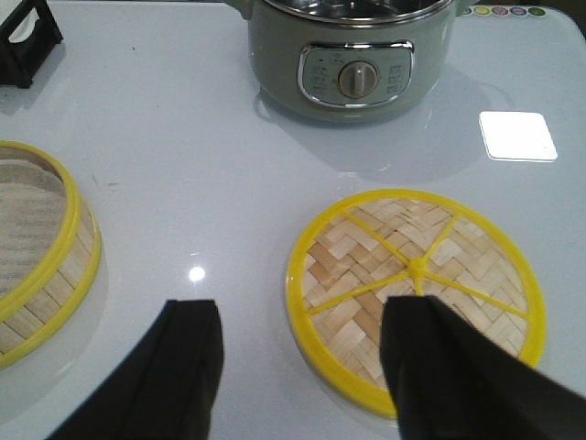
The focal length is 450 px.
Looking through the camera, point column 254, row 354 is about 38.3cm away.
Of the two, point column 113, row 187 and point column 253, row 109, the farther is point column 253, row 109.
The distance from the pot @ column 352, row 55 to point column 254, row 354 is 30.0cm.
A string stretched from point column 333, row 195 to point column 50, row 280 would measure 28.0cm.
